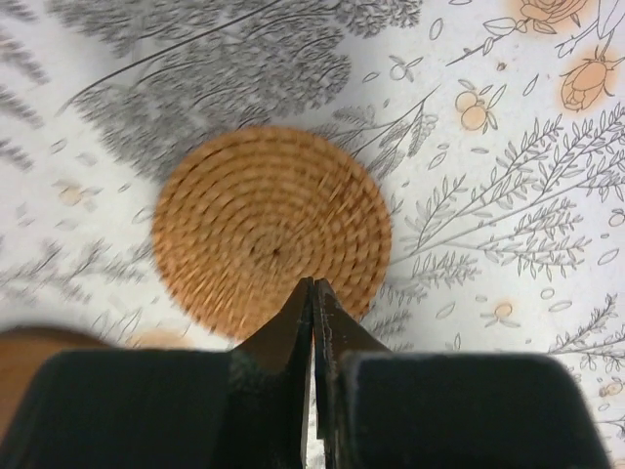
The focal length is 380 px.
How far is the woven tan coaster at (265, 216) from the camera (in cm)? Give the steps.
Real size ~ 10.5 cm
Edge pixels: (153, 249), (387, 210)
Size in pixels = sqrt((387 - 153)**2 + (249 - 210)**2) = 237 px
Distance = focal length * real size / size in pixels = 380 * 10.5 / 237 = 16.8 cm
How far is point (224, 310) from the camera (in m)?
0.18
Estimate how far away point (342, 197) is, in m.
0.16
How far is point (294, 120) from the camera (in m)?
0.15
